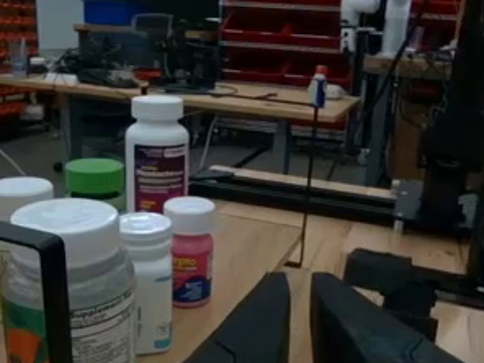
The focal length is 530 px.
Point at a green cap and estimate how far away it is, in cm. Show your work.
Location: (94, 174)
Edge pixels: (66, 176), (123, 176)
Size in pixels = 123 - 66 = 57 px
Physical size: about 4.2 cm
Depth = focal length * physical size / size in pixels = 530 * 4.2 / 57 = 39.1 cm
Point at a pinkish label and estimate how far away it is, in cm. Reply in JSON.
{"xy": [192, 264], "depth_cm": 40.2}
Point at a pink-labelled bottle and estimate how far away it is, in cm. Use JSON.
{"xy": [187, 210], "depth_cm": 39.0}
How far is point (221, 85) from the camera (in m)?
2.914
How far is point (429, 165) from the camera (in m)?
0.701
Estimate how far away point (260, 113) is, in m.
2.194
